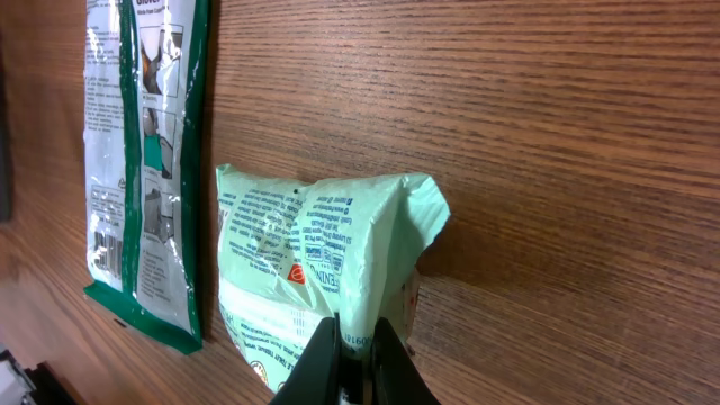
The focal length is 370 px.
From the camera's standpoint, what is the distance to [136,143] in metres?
0.246

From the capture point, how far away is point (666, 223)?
0.345 feet

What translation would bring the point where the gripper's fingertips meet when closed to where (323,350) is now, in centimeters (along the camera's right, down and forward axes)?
(-0.6, -0.5, -2.1)

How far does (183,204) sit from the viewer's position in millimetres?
218

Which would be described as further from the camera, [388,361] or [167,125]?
[167,125]

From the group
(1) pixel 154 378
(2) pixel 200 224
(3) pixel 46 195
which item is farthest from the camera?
(3) pixel 46 195

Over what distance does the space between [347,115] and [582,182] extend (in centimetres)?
9.5

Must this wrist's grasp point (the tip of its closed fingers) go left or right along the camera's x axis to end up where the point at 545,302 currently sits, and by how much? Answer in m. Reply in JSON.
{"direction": "right", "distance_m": 0.066}

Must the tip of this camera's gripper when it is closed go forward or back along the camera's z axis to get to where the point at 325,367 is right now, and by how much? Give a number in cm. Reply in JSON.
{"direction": "back", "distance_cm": 2.8}

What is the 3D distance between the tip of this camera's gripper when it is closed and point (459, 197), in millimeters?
69

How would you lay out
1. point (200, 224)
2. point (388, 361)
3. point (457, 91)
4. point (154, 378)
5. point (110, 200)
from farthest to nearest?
point (154, 378) > point (110, 200) > point (200, 224) > point (457, 91) > point (388, 361)

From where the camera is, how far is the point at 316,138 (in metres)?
0.173

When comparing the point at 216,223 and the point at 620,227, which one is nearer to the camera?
the point at 620,227

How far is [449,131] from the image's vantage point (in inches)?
5.40

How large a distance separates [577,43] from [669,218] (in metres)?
0.059

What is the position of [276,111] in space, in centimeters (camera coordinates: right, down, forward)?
(-4.1, -4.5, 18.5)

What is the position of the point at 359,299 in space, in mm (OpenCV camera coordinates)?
(1, 23, 84)

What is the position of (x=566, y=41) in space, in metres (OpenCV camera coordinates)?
(0.066, -0.050, 0.113)

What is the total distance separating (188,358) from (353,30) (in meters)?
0.246

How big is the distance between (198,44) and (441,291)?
0.180 meters

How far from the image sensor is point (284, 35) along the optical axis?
0.176m

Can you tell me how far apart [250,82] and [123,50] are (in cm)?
11.2

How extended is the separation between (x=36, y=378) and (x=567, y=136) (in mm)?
609

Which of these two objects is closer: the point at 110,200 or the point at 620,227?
the point at 620,227

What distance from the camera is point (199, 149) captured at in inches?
8.66

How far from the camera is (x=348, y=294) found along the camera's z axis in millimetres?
86

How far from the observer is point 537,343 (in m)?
0.129
